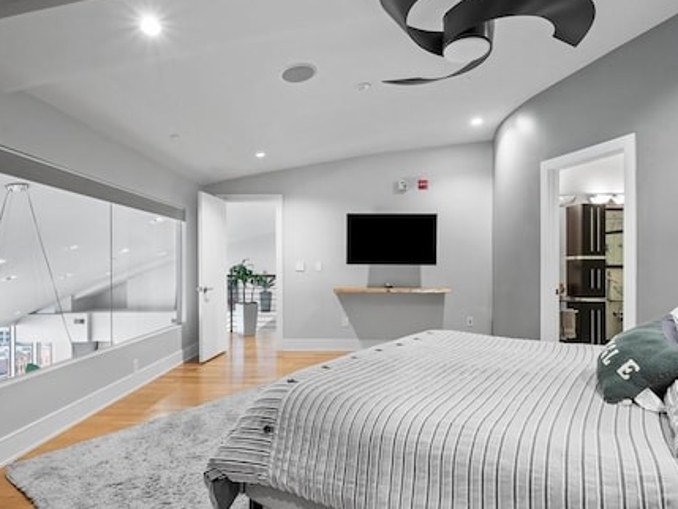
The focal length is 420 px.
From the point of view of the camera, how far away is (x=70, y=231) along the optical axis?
3.37 metres

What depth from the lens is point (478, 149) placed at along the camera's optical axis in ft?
18.0

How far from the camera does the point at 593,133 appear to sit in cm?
343

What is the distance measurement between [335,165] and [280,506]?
460 centimetres

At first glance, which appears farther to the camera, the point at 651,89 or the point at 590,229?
the point at 590,229

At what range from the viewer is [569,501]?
1018mm

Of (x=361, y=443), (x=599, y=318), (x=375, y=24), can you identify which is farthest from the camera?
(x=599, y=318)

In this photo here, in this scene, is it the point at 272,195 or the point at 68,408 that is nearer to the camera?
the point at 68,408

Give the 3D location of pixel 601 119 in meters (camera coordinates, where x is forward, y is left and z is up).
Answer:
(3.35, -2.10, 1.08)

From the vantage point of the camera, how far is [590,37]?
306cm

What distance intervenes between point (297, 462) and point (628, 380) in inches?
48.2

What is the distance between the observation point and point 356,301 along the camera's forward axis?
18.4ft

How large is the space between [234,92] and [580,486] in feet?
10.2

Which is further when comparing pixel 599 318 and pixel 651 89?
pixel 599 318

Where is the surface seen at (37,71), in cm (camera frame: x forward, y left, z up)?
(235, 165, 100)

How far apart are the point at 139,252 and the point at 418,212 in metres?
3.36

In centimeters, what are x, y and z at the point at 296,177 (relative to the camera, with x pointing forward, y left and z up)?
(567, 57, 102)

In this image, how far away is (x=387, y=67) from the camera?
3.12 metres

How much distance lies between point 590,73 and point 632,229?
1.38 metres

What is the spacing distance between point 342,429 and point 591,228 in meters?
4.82

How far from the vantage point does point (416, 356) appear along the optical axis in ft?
7.05

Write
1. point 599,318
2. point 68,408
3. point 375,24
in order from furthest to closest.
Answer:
point 599,318
point 68,408
point 375,24

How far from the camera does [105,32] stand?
2.13 m
